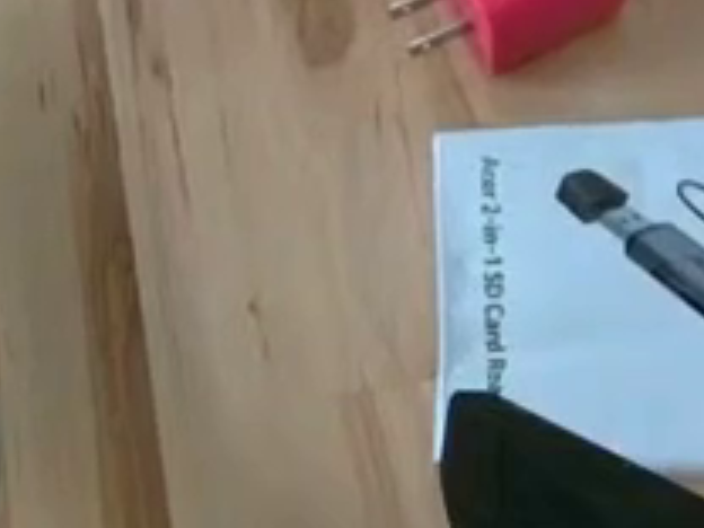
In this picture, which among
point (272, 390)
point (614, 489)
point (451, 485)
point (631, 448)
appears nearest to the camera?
point (614, 489)

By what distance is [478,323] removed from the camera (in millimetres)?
272

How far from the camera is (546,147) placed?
28.4 centimetres

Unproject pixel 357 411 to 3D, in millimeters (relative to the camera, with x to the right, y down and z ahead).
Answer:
(0, 38, 286)

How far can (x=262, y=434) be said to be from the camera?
28.7cm

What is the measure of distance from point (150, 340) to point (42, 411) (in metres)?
0.036

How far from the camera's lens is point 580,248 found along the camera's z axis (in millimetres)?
275

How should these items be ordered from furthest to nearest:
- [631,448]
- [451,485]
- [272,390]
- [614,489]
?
[272,390] → [631,448] → [451,485] → [614,489]

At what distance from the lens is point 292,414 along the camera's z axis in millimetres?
288

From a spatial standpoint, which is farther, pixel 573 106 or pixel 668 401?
pixel 573 106

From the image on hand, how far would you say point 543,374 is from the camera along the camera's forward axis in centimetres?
26.7

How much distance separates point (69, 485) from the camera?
0.288 metres

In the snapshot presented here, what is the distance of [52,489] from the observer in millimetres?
288

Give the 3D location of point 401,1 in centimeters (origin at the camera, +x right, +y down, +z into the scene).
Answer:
(1.2, -7.3, 31.5)

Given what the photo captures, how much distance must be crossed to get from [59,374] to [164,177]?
0.064 m

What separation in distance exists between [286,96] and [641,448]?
0.441 feet

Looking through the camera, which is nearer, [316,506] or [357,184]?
[316,506]

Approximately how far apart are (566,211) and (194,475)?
0.114 meters

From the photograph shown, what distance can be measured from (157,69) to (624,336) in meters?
0.153

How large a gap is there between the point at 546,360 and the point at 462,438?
0.548ft

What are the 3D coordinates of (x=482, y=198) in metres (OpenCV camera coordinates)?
(0.031, -0.016, 0.282)

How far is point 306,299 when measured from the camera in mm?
297
